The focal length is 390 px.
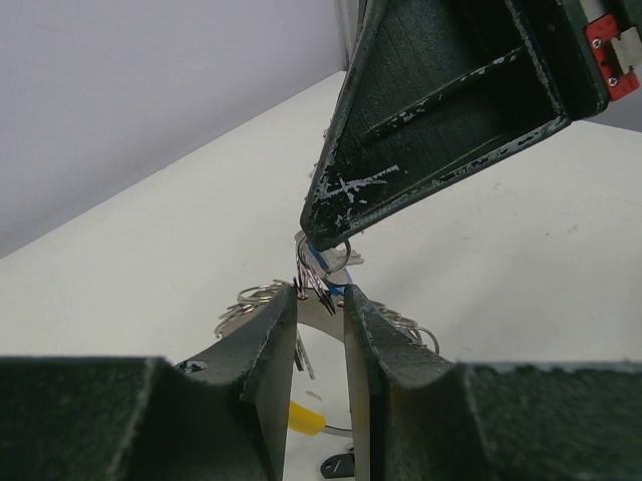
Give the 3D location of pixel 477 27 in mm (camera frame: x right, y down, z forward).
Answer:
(45, -63, 113)

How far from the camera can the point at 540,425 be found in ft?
0.101

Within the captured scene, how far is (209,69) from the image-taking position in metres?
0.640

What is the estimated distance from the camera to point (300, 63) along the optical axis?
748 mm

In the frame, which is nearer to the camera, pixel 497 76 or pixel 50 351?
pixel 497 76

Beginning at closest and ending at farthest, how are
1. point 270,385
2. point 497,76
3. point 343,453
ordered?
1. point 270,385
2. point 497,76
3. point 343,453

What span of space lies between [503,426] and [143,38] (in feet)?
2.201

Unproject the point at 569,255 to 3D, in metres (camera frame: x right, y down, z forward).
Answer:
(0.228, 0.010, 0.359)

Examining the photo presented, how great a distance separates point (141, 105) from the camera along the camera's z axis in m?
0.595

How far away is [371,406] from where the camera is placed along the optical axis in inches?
2.45

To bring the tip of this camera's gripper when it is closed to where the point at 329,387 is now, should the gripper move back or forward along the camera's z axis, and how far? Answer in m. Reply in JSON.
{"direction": "forward", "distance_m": 0.163}

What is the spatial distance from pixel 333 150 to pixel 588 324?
0.970ft

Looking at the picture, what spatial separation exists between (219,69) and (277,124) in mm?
132

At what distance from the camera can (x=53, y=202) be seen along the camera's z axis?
1.869ft

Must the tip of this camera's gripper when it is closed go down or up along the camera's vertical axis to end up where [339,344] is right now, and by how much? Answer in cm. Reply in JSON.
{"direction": "down", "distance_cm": 6.8}

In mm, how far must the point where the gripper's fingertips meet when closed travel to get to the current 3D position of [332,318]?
15

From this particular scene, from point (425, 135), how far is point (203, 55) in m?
0.614

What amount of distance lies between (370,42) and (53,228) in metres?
0.631

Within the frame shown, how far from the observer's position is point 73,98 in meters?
0.534

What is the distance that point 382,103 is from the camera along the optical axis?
0.117 meters

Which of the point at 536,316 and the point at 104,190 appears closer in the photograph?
the point at 536,316

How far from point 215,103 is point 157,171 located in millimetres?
156

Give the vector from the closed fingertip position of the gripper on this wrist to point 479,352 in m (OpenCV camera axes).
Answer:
(0.125, 0.067, 0.160)

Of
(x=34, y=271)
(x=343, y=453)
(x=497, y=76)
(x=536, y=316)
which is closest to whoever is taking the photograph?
(x=497, y=76)

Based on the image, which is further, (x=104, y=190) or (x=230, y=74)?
(x=230, y=74)

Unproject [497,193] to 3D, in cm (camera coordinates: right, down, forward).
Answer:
(19.6, -5.6, 43.6)

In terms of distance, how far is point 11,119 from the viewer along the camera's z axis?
0.500 meters
